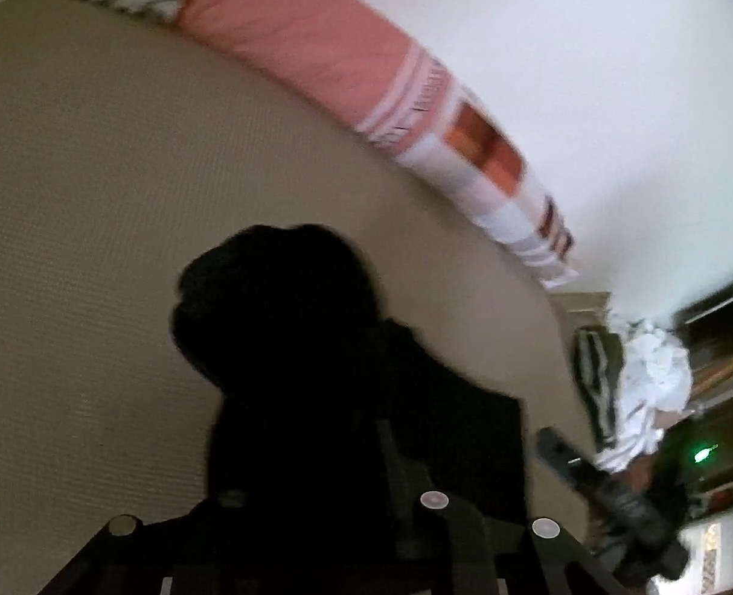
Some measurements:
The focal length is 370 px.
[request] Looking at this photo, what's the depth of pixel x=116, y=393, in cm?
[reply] ~18.5 centimetres
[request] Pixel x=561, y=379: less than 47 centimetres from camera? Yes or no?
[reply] no
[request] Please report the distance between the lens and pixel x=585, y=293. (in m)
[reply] ~1.052 metres
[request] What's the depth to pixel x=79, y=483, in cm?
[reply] ~14.5 centimetres
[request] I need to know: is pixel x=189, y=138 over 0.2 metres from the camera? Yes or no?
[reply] yes
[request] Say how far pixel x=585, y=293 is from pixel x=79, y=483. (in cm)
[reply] ~126.5 centimetres
